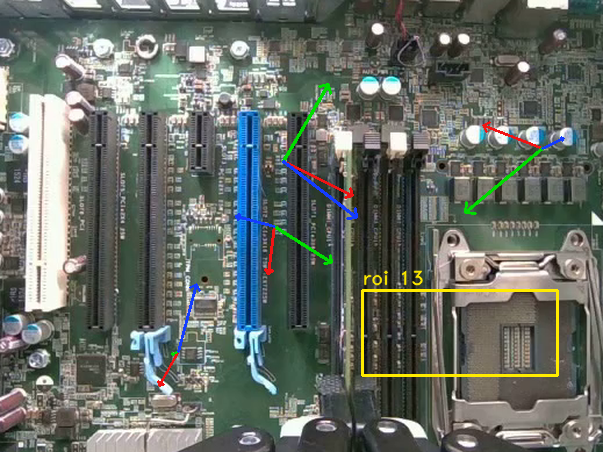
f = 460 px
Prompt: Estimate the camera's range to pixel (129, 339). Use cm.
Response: 19.8

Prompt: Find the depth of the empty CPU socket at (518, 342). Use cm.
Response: 19.4

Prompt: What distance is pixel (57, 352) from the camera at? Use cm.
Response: 19.7

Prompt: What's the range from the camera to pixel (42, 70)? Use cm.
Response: 20.0

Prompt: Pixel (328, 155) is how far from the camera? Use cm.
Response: 19.9

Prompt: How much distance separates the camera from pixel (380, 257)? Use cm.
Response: 19.6

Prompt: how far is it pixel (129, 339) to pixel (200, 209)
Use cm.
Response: 6.3

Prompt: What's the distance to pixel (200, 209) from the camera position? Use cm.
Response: 19.9

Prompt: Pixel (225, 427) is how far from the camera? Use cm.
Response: 19.7

